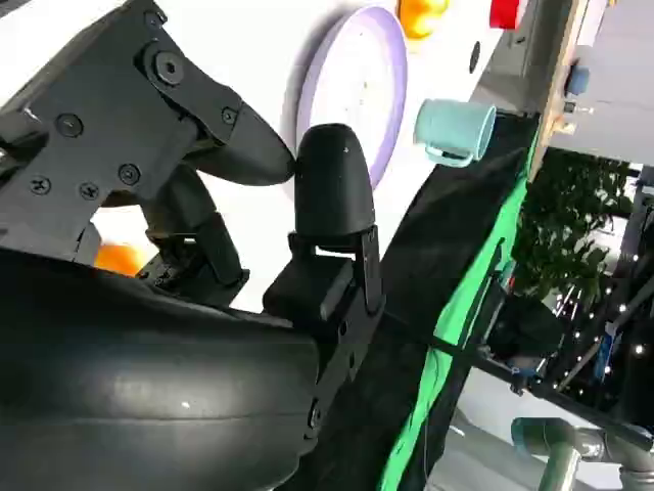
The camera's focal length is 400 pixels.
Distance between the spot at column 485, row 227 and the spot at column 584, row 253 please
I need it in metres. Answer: 3.783 metres.
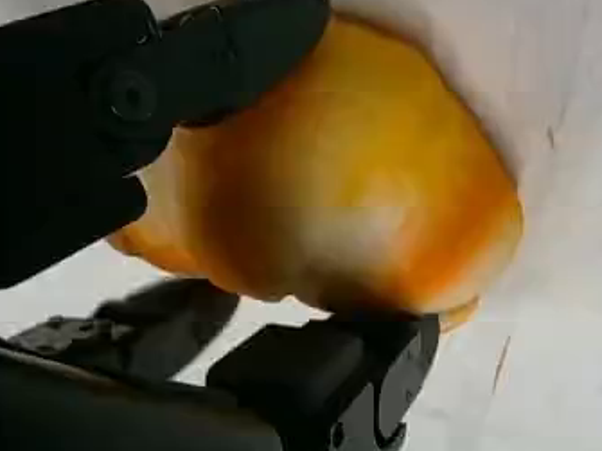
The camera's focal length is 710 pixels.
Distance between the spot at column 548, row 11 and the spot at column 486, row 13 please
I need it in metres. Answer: 0.012 metres.
